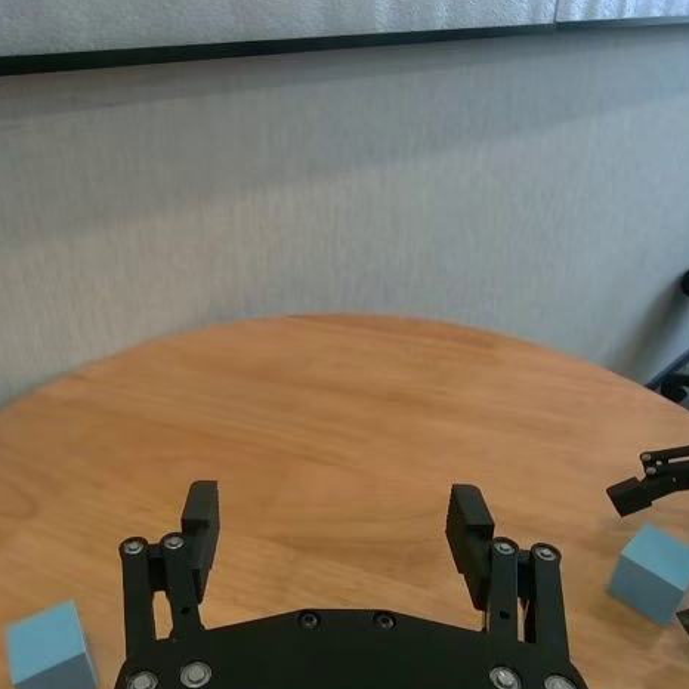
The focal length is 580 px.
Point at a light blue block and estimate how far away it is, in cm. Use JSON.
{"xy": [657, 568], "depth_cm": 28.0}
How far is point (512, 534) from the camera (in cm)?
33.8
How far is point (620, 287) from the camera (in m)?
1.28
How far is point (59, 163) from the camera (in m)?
0.44
